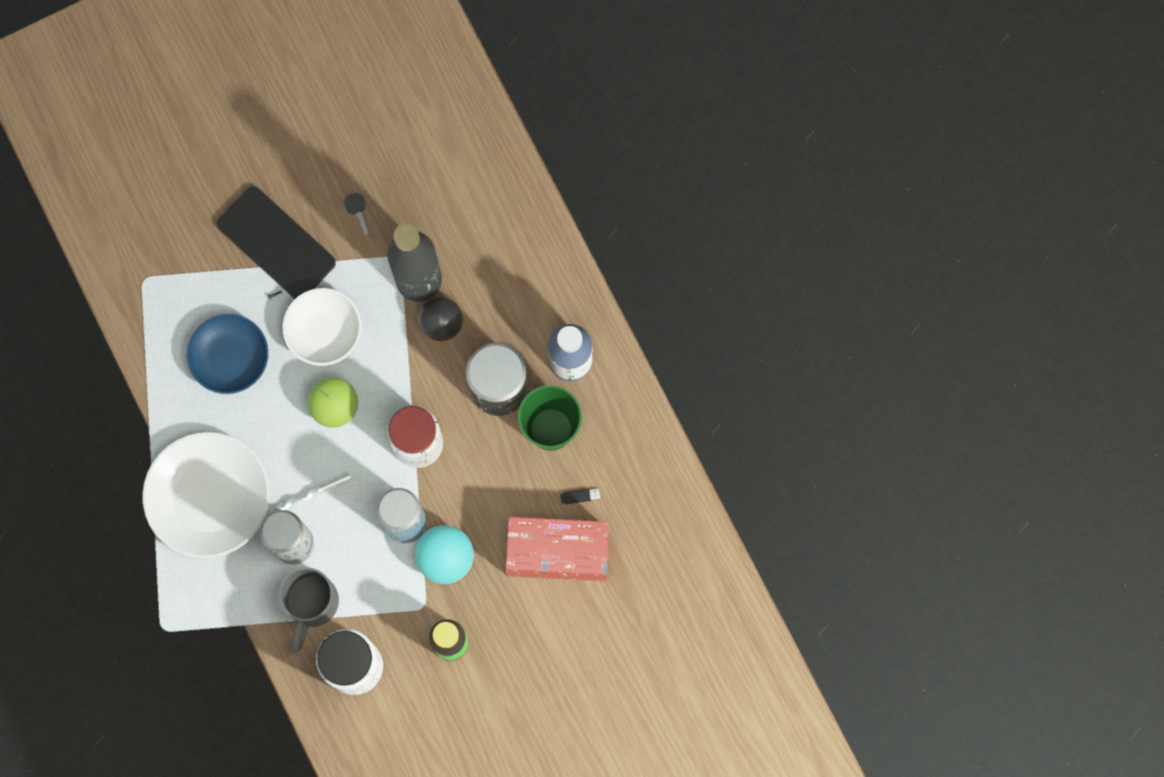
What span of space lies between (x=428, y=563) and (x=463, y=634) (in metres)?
0.103

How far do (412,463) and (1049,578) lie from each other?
1.176 m

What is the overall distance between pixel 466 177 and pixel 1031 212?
3.610ft

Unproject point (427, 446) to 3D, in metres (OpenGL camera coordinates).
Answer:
(-0.190, -0.071, -3.107)

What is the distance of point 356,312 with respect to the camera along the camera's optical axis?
3.222 m

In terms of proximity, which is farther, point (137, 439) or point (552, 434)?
point (137, 439)

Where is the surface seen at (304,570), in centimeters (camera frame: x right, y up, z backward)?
(-34.3, -22.4, -311.5)

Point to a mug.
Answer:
[307, 600]

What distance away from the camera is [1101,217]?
156.35 inches

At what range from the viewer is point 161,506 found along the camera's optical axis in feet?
10.475

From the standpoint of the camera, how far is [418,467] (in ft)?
10.507

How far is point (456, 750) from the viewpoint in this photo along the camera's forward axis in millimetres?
3150

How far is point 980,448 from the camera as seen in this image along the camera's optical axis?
3905 millimetres

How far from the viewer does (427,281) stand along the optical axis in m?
3.164

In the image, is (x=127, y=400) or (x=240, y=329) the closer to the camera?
(x=240, y=329)

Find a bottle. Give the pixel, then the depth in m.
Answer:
(414, 264), 3.093 m

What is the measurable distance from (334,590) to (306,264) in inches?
17.04

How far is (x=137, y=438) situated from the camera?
3910mm
